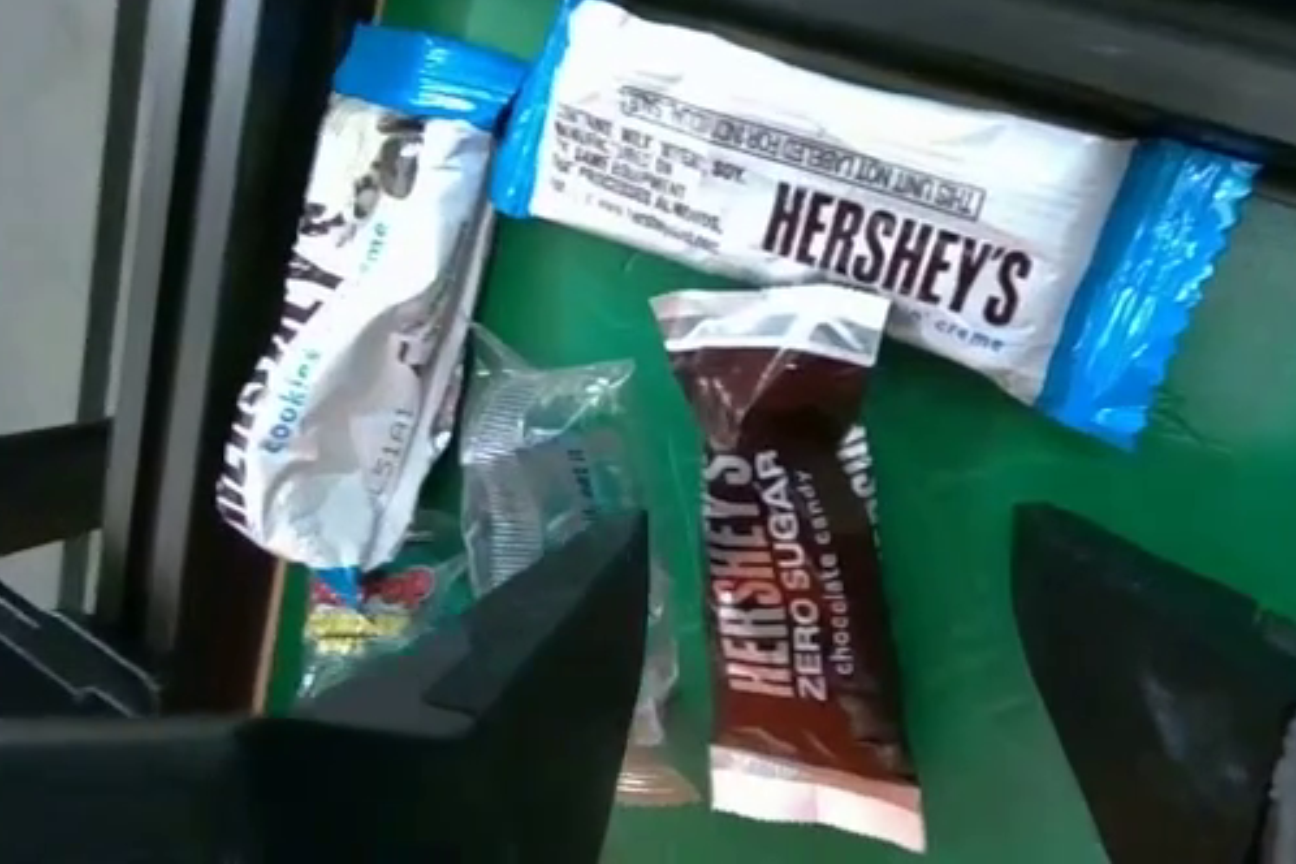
With y measured upward from the image's bottom edge, is the y of the brown bar at x=792, y=589 greater than the y of the white bar at x=815, y=201?
[A] no [B] yes
A
If a gripper meant to grasp the leftmost of the white-and-blue wrapper or the brown bar at x=792, y=589 in the image slipped onto the other one, which did it end up grasping?
[A] the brown bar [B] the white-and-blue wrapper
A
If a strip of tape covers one side edge of the picture far enough to hide the white bar at x=815, y=201 but not the white-and-blue wrapper, which edge is it on: right or left?
[A] right [B] left
A
If the photo were flipped upside down, which of the white-and-blue wrapper or the brown bar at x=792, y=589 would end up nearer the bottom edge?
[A] the white-and-blue wrapper [B] the brown bar
A
